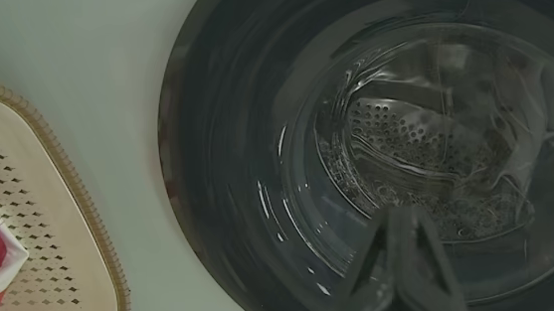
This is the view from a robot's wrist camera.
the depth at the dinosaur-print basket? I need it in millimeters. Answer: I don't see any dinosaur-print basket in this image.
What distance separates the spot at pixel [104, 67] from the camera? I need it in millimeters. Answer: Looks like 468 millimeters.
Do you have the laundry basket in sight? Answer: yep
